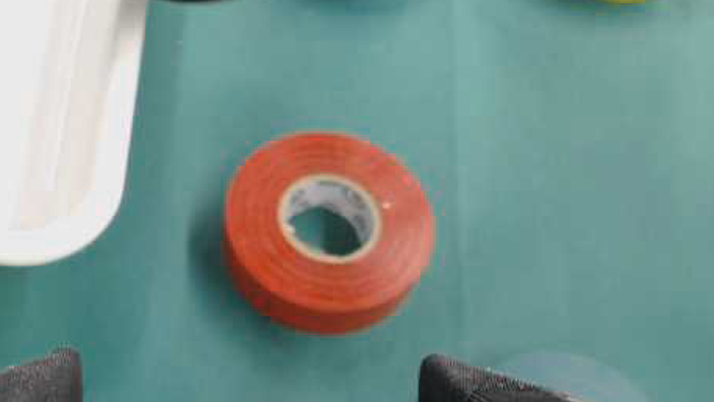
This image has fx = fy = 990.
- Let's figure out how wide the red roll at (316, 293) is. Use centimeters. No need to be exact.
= 7
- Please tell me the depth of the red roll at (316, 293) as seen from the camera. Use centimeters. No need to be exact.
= 33
